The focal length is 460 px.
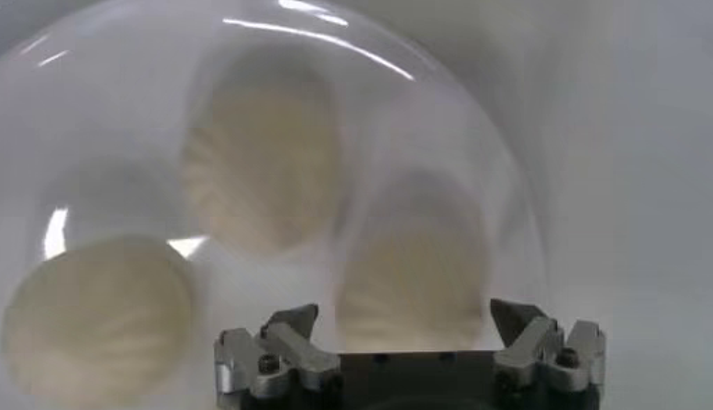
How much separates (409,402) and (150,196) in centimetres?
17.6

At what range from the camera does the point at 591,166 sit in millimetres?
263

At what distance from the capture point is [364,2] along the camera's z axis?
0.252 m

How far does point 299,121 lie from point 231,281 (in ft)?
0.305

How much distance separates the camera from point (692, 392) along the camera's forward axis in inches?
10.69

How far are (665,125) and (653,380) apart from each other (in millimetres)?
159

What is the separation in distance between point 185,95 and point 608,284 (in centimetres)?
26.3

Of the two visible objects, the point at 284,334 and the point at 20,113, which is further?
the point at 20,113

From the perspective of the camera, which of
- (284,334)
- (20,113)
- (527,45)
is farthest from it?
(527,45)

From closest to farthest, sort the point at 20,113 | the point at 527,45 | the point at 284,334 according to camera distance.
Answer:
the point at 284,334, the point at 20,113, the point at 527,45

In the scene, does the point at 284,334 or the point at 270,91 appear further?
the point at 270,91

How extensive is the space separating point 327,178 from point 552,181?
0.132 meters

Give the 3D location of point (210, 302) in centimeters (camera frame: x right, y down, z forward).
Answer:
(-7.8, 5.2, 25.1)

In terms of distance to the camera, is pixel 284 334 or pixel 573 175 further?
pixel 573 175

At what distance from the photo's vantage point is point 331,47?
0.780 feet

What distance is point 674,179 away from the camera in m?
0.266

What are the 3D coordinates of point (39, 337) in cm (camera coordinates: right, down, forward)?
(-16.0, 6.7, 24.3)

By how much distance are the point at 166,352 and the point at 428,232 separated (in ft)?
0.507

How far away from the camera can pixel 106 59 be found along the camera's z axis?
23.0cm

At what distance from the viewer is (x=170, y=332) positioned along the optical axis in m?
0.250

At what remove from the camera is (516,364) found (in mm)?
142

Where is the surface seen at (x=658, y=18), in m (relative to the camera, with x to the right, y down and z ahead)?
(0.182, -0.113, 0.263)

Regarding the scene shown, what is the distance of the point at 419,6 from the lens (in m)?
0.254
